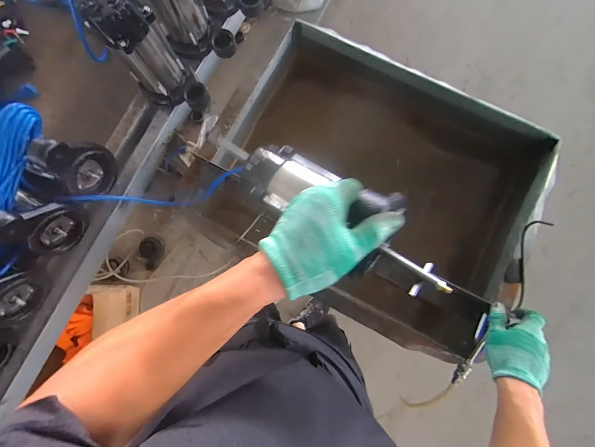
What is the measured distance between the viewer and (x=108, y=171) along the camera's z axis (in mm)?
614

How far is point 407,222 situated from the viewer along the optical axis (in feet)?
2.708

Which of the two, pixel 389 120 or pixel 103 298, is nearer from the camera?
pixel 389 120

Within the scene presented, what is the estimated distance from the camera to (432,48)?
1.535 m

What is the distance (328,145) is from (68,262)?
2.443 feet

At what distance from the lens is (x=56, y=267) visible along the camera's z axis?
59.7cm

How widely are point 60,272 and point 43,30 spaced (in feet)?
2.000

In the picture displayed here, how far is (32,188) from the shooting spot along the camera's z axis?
570 millimetres

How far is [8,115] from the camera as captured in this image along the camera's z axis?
49.3 centimetres

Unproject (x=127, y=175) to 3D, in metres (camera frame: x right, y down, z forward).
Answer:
(-0.394, -0.110, 0.625)

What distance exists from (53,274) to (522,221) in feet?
3.423

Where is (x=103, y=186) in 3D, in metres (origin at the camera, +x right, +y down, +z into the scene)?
(-0.445, -0.084, 0.620)

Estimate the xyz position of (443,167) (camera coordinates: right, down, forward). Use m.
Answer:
(0.417, -0.161, 0.772)

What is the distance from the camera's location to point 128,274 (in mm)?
1377

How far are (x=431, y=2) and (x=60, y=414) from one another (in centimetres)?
227.8

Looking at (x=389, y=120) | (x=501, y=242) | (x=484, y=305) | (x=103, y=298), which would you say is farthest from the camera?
(x=103, y=298)

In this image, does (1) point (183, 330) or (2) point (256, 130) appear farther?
(2) point (256, 130)

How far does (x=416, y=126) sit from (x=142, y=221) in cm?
132.8

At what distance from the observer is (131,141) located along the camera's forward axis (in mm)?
641

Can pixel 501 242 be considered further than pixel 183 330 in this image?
Yes

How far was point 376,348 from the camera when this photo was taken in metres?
1.267

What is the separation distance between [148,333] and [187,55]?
66.4cm

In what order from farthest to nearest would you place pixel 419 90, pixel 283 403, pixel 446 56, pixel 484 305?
pixel 446 56 → pixel 419 90 → pixel 484 305 → pixel 283 403
